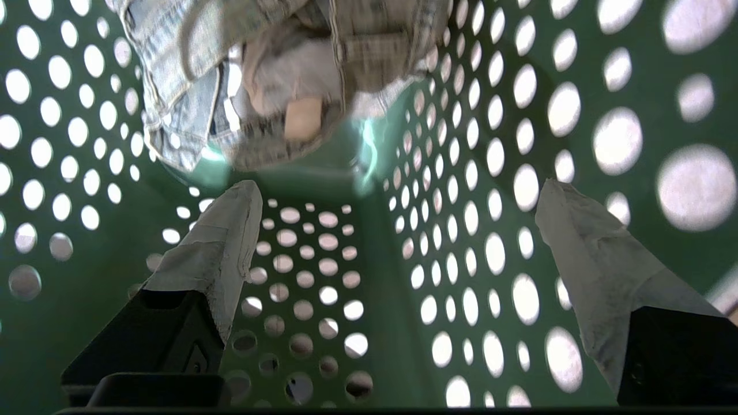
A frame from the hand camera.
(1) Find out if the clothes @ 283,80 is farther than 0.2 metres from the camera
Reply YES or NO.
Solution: YES
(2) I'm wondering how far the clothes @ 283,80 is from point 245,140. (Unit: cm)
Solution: 6.7 centimetres
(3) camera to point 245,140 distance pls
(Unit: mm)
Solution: 310 millimetres
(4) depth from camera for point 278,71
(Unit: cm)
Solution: 26.8 centimetres
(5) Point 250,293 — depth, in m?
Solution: 0.298 metres
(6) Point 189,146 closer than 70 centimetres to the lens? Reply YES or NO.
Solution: YES
